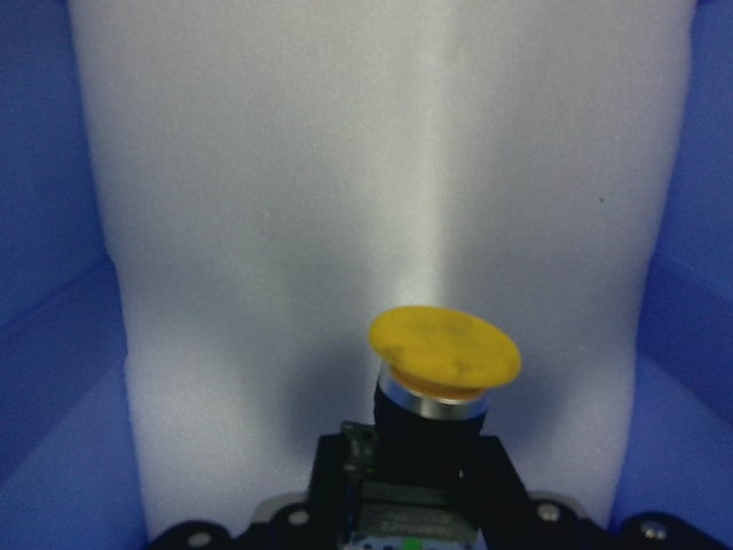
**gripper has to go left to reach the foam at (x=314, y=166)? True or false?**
True

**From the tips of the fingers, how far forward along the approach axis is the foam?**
Roughly 10 mm

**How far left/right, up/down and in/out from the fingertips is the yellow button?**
8 mm right, 39 mm up, 15 mm back

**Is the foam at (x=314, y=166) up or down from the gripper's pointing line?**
Up

